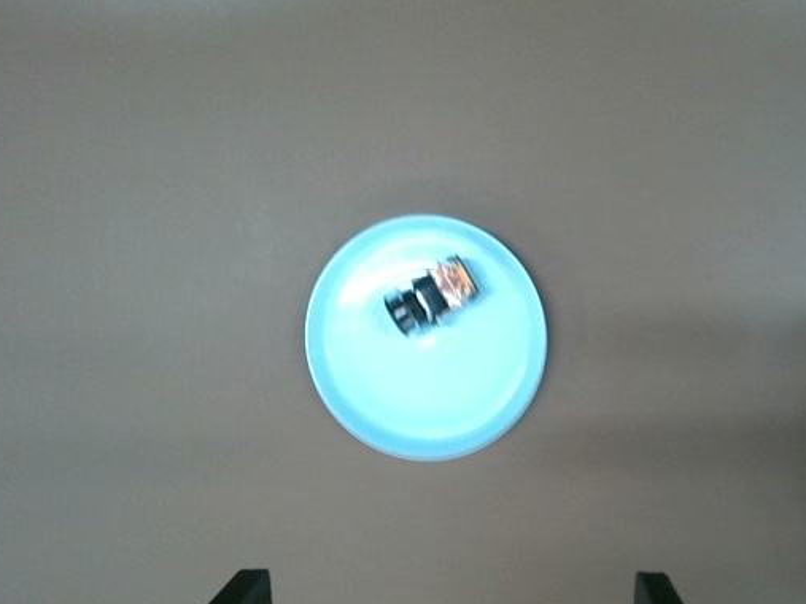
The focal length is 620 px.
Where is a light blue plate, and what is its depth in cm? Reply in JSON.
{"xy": [431, 396], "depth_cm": 48.6}
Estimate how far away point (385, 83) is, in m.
0.46
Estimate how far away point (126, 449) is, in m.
0.51
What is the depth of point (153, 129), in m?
0.47
